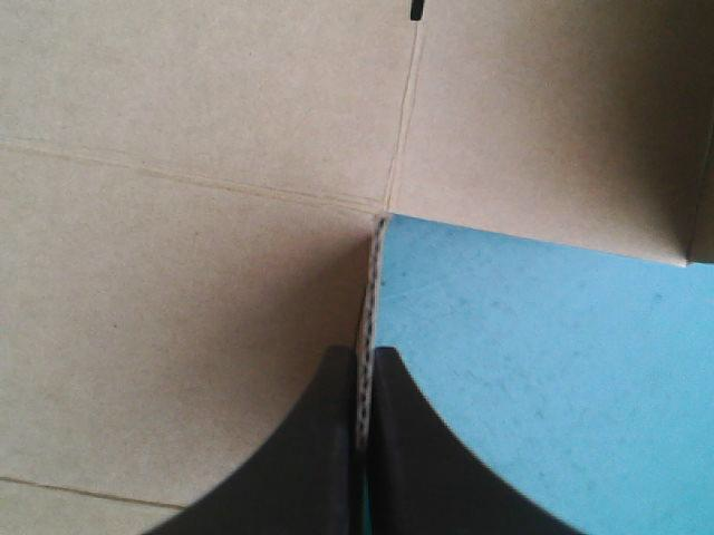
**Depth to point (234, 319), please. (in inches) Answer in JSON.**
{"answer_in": 8.2}

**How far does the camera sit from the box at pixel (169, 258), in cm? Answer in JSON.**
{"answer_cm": 20.2}

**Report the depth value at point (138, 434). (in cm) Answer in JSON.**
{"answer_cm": 20.8}

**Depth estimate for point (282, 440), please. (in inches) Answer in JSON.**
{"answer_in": 3.2}

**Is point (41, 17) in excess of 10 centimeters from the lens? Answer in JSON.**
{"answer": true}

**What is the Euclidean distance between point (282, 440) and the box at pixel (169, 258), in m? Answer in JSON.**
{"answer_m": 0.136}

